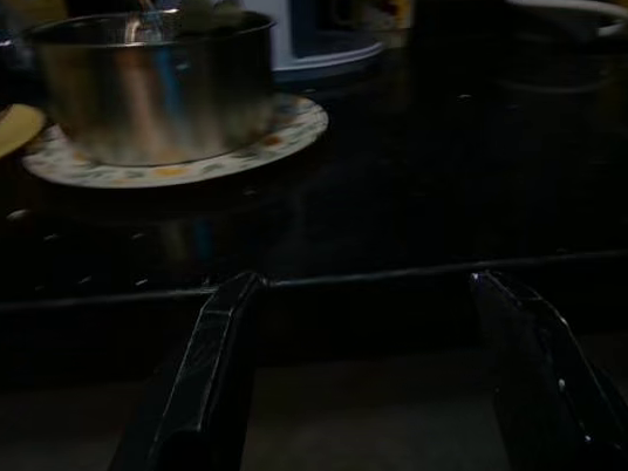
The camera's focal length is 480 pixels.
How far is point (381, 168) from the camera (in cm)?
29.1
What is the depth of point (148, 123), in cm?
26.7
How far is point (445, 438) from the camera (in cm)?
28.5
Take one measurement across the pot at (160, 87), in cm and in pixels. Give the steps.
Real size: about 13.4 cm
Edges: (49, 95), (272, 80)
Size in pixels = sqrt((272 - 49)^2 + (95 - 80)^2) = 224 px
